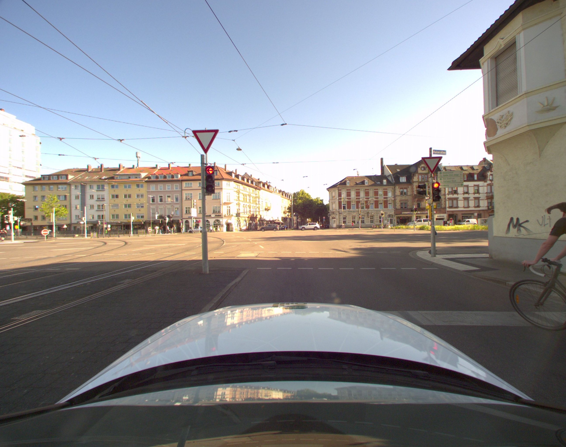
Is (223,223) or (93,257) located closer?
(93,257)

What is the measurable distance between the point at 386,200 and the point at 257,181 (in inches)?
1756

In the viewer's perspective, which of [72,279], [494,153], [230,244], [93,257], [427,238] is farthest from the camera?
[427,238]

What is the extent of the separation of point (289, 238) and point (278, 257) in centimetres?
1037

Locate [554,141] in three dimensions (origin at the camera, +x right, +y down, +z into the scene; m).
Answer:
(7.30, -2.17, 5.78)

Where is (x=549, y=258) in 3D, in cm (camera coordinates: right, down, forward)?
(372, 51, 301)

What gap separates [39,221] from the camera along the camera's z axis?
5887 centimetres

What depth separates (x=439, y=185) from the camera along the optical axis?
875cm

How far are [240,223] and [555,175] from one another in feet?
201

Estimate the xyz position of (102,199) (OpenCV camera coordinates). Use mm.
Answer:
(-53258, -6550, 61135)

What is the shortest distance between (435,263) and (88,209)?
260 feet

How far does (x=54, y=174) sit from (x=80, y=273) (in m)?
85.8

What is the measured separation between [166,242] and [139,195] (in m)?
51.7

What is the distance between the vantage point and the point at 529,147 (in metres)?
6.29

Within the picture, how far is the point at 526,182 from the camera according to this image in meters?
6.49

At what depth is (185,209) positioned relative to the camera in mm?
58432

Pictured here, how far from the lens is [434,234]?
22.5 m

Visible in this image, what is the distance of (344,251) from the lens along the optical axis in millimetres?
11195

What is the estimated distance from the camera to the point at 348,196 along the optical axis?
57414 mm

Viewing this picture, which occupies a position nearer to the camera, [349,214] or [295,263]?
[295,263]

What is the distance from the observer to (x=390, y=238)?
18.2 m

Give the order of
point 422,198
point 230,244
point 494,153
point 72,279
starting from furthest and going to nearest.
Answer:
1. point 422,198
2. point 230,244
3. point 494,153
4. point 72,279

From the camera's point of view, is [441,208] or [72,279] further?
[441,208]
